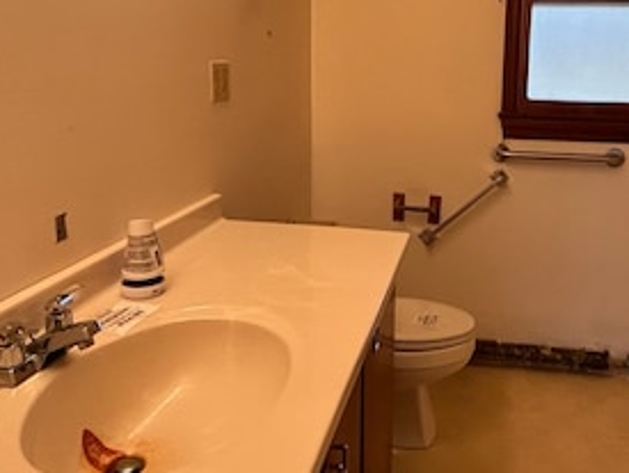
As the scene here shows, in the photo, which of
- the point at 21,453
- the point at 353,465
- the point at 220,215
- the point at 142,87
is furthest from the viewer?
the point at 220,215

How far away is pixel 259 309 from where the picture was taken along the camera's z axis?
1.10 meters

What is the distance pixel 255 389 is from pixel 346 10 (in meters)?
1.68

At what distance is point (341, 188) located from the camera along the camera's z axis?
8.19 feet

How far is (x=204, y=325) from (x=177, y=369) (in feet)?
0.29

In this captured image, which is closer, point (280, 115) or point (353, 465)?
point (353, 465)

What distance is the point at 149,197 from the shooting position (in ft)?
4.44

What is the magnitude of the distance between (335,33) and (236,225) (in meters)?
1.08

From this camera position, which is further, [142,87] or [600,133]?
[600,133]

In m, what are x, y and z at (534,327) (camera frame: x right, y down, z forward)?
(0.93, 0.37, 2.43)

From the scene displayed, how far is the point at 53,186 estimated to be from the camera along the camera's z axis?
1090 millimetres

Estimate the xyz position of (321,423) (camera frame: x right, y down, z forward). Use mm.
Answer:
(18, 226, 790)

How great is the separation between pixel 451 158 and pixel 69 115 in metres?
1.57

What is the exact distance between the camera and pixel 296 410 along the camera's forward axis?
82 cm

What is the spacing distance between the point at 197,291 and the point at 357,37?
1.45m

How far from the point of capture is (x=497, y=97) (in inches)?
85.8

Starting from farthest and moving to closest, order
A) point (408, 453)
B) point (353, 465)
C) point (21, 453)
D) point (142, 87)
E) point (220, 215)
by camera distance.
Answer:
point (408, 453) → point (220, 215) → point (142, 87) → point (353, 465) → point (21, 453)

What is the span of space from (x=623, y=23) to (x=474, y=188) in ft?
2.80

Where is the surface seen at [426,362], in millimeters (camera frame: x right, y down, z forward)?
(355, 368, 1838)

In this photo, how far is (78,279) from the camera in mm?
1154

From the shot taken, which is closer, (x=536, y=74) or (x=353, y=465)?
(x=353, y=465)

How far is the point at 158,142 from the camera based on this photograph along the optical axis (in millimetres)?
1363

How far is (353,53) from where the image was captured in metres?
2.30
